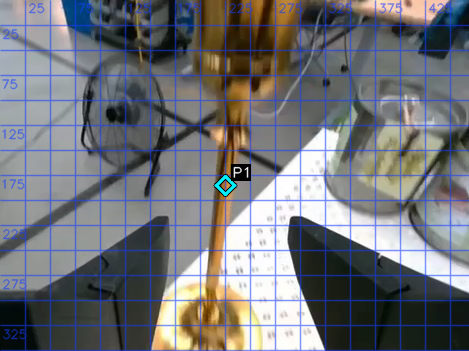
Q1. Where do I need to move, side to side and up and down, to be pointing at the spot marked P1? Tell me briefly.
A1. Approximately 2 millimeters left and 15 millimeters up.

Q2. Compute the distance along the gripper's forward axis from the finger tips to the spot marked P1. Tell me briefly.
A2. Estimated 6 millimeters.

